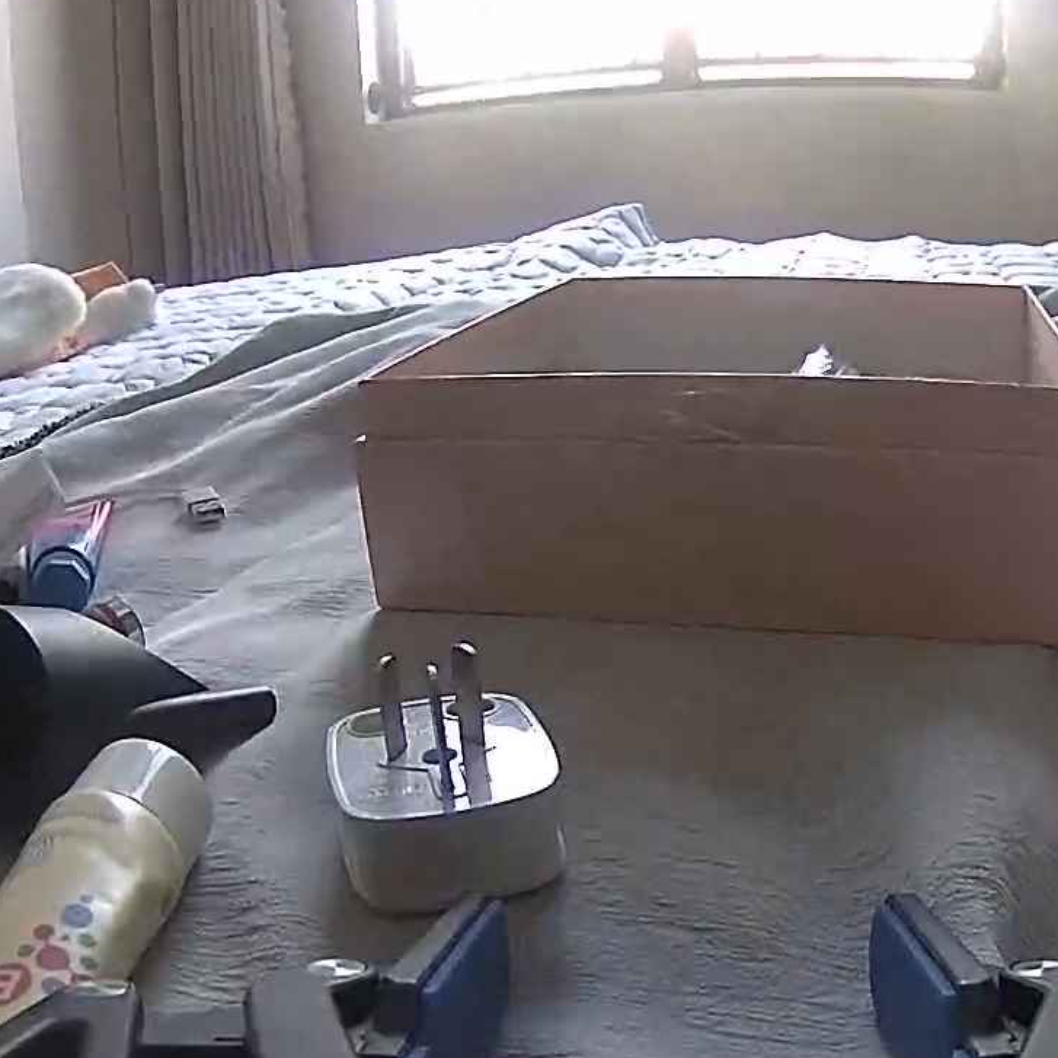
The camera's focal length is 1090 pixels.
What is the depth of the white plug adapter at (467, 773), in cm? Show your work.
Physical span ≈ 4.0 cm
Edge pixels: (334, 798), (557, 757)
Apparent span = √((557 - 334)² + (798 - 757)²) = 227 px
Depth = focal length × physical span / apparent span = 1090 × 4.0 / 227 = 19.2 cm
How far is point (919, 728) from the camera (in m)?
0.235
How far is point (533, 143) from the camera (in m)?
2.167
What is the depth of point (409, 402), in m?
0.285
